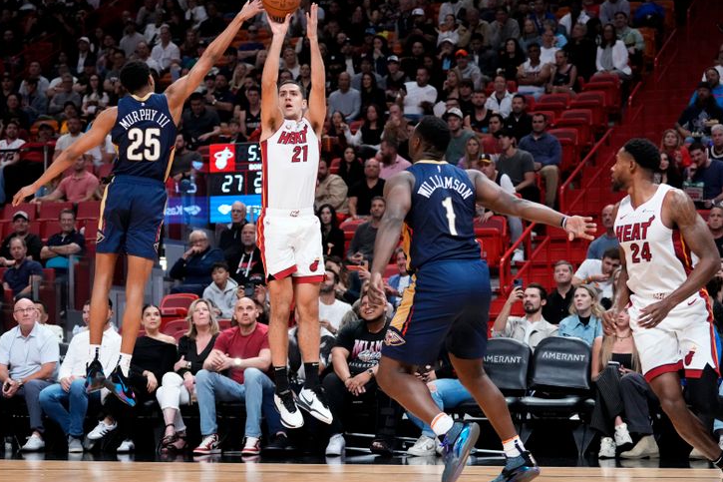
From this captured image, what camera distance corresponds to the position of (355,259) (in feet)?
44.3

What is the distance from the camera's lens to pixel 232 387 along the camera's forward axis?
1091 cm

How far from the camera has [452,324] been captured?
6863mm

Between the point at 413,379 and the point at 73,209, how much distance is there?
983 cm

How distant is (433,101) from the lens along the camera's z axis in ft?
56.8

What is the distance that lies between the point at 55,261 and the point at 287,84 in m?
7.02

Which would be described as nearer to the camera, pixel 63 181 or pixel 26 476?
pixel 26 476

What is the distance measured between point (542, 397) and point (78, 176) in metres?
8.72

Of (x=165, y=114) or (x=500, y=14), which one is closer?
(x=165, y=114)

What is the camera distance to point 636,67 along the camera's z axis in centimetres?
1730

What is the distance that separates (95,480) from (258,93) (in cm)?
1085

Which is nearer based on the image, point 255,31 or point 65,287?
point 65,287

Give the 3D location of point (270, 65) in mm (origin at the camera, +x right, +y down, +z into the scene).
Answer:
(-648, -1253, 8159)

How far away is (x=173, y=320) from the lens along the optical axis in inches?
527

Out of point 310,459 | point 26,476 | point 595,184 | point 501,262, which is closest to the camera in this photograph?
point 26,476

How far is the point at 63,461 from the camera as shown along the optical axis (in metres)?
9.43

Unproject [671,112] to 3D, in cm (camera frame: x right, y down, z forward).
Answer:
(465, -193, 1706)

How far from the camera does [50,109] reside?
2059cm

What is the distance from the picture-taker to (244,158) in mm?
14334

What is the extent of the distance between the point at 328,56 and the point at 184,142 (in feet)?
11.1

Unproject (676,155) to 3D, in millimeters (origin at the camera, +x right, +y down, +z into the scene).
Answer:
(3920, -1067, 14161)

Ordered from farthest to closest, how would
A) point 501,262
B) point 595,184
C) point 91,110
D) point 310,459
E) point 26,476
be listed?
point 91,110 > point 595,184 > point 501,262 > point 310,459 > point 26,476

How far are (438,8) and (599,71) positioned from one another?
13.4 feet
